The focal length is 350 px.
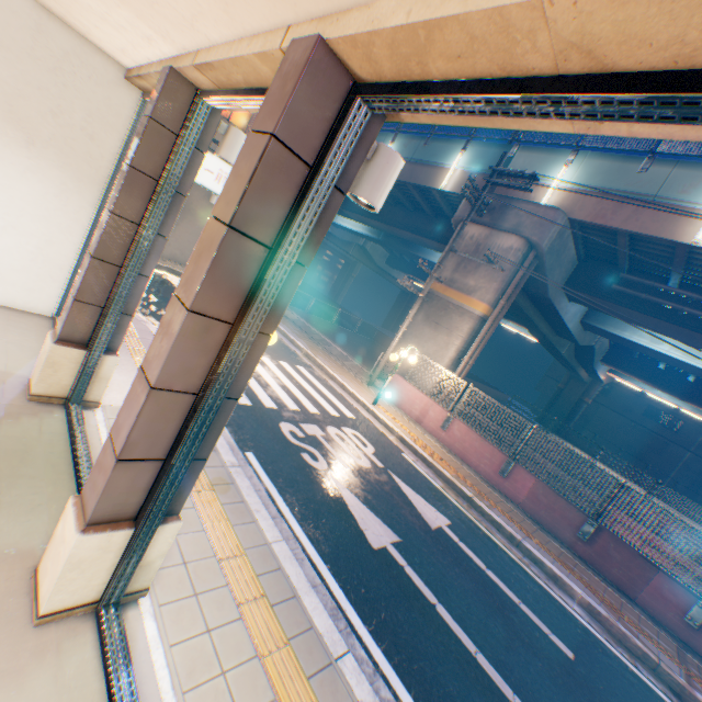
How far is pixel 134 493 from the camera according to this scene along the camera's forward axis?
2539 millimetres

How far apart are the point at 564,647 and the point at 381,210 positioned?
23.6 metres

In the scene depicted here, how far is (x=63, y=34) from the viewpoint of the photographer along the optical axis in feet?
16.4

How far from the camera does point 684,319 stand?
42.8ft

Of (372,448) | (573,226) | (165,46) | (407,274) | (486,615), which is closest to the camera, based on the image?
(165,46)

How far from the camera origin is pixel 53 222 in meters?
5.87

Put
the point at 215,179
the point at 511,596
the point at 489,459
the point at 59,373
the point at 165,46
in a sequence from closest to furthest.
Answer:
1. the point at 165,46
2. the point at 59,373
3. the point at 511,596
4. the point at 489,459
5. the point at 215,179

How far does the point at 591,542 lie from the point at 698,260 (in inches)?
396

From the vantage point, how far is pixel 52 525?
10.4ft

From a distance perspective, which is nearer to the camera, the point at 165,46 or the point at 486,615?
the point at 165,46

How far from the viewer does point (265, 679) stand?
293 cm

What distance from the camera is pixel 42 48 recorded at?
4.95 m

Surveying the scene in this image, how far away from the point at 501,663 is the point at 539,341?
23.8m

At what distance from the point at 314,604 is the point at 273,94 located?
462 centimetres

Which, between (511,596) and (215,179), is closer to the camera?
(511,596)

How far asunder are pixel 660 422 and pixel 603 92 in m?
54.6

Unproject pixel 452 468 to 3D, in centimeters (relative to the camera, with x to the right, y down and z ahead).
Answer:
(300, 348, 1037)

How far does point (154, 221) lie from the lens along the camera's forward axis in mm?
4227

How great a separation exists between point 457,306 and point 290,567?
1230 centimetres

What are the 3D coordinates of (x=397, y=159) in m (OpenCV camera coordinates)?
(0.35, -1.42, 2.61)

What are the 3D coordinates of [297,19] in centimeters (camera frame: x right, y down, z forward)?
(-32, -201, 212)

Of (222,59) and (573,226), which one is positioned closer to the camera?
(222,59)

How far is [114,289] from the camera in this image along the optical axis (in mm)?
4375
